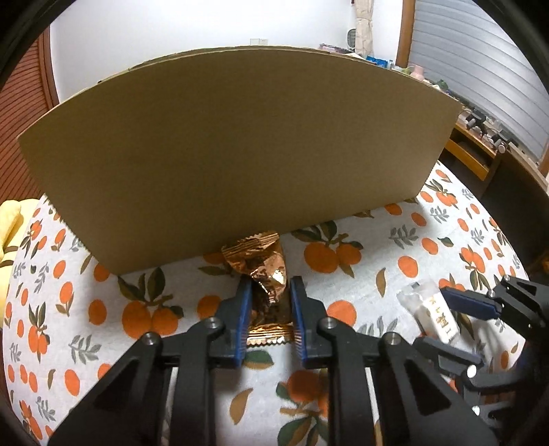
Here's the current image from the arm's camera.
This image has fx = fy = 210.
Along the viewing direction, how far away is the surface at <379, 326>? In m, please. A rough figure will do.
I'd say 0.11 m.
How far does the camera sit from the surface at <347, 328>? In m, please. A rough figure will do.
0.07 m, roughly.
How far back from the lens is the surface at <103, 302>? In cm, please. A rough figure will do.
11 cm, roughly.
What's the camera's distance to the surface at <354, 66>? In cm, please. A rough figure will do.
Depth: 7 cm.
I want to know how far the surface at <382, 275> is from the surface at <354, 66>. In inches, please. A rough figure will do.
About 5 in, straight-line.
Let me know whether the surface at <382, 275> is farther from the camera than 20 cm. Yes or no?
no
